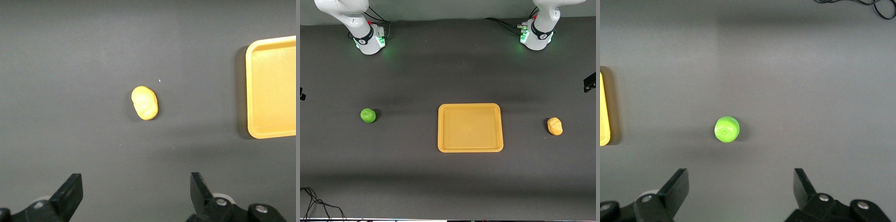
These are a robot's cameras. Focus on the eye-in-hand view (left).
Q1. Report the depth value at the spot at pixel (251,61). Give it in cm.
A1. 50.4

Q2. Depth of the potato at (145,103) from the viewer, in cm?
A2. 48.1

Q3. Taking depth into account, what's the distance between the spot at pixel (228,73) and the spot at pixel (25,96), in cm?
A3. 58.6

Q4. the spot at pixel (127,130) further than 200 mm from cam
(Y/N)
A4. Y

